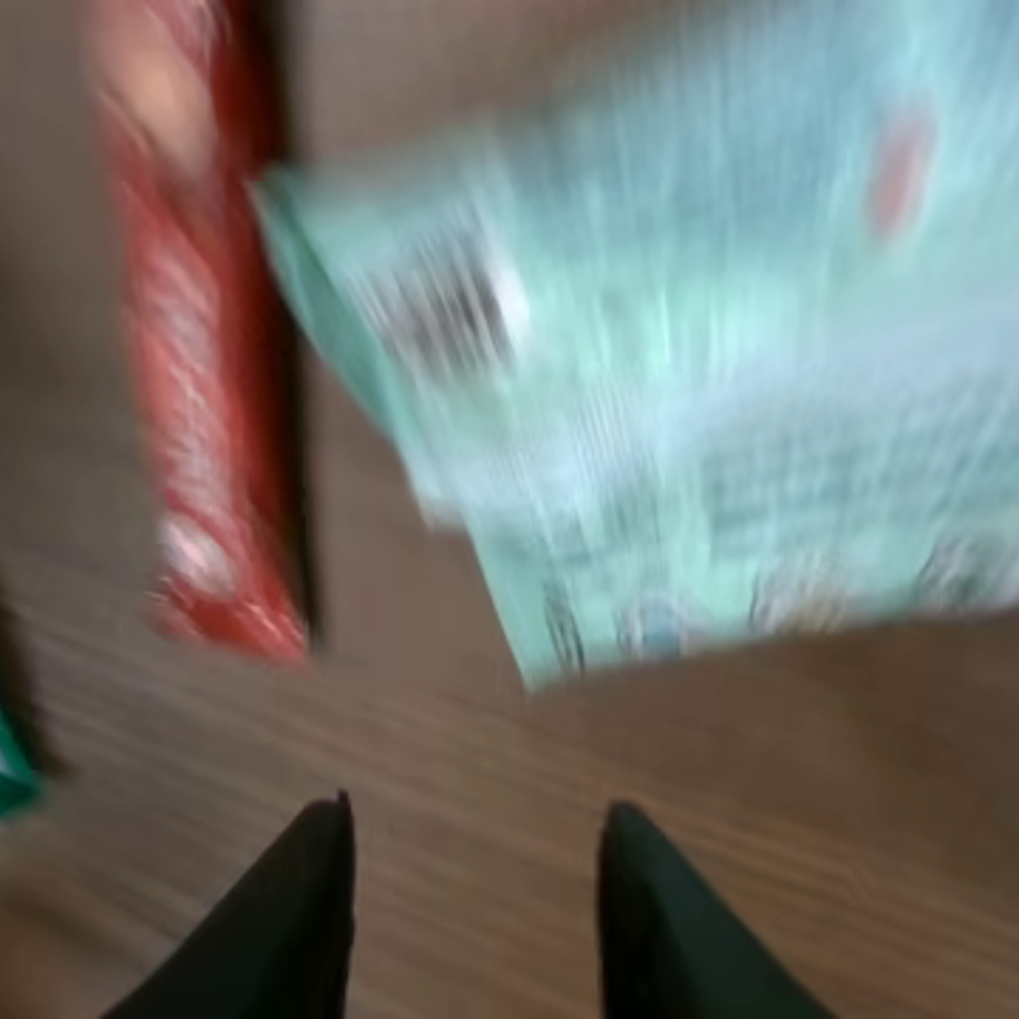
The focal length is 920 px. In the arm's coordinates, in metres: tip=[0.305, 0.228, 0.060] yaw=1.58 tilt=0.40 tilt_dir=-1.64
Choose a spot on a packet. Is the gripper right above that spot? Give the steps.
Packet: at (179, 58)
Where the gripper would land: (634, 573)
Error right in the image ~ -0.071 m
Error up in the image ~ 0.078 m
Image right, in the arm's axes = (cos(yaw), sin(yaw)) = (cos(1.58), sin(1.58)) = (-0.009, 1.000)
Image up, in the arm's axes = (-sin(yaw), cos(yaw)) = (-1.000, -0.009)
Move = error right * image right + error up * image up = -0.071 * (-0.009, 1.000) + 0.078 * (-1.000, -0.009) = (-0.077, -0.072) m
Goal = tip + move = (0.305, 0.228) + (-0.077, -0.072) = (0.228, 0.156) m
Distance to move = sqrt((-0.077)**2 + (-0.072)**2) = 0.105 m
Lined up (within 0.02 m)? 0.105 >= 0.02, so no
